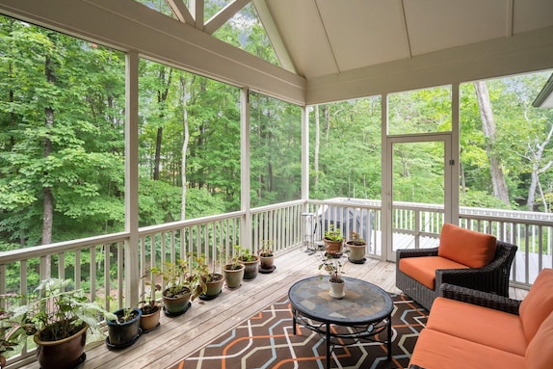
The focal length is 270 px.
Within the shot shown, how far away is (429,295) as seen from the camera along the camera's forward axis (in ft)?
9.20

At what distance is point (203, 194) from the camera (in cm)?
392

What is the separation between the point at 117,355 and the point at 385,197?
13.5 feet

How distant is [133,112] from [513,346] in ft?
11.7

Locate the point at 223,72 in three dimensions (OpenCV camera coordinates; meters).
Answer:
(-0.73, -1.56, 3.74)

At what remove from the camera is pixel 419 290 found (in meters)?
2.97

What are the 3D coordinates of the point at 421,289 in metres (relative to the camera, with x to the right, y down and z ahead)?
(1.56, 1.12, 2.93)

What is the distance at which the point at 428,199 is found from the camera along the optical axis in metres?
4.29

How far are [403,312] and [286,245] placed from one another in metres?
2.54

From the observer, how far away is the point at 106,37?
2559 millimetres

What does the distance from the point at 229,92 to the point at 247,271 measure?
2.69 metres

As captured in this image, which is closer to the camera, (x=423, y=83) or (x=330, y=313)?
(x=330, y=313)

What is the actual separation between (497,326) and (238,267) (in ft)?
8.98

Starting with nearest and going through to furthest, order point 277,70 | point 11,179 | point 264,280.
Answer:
point 11,179 < point 264,280 < point 277,70

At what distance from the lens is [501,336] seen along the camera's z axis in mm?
1746

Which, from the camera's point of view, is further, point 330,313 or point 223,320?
point 223,320

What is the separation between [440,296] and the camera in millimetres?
2469

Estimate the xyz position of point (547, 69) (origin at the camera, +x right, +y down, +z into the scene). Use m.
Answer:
(3.41, -1.45, 3.37)

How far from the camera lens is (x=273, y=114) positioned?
16.1ft

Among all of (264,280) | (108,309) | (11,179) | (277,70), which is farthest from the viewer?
(277,70)

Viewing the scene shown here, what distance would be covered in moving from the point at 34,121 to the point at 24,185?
1.74 feet

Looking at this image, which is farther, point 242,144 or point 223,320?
point 242,144

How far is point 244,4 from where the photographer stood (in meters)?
4.01
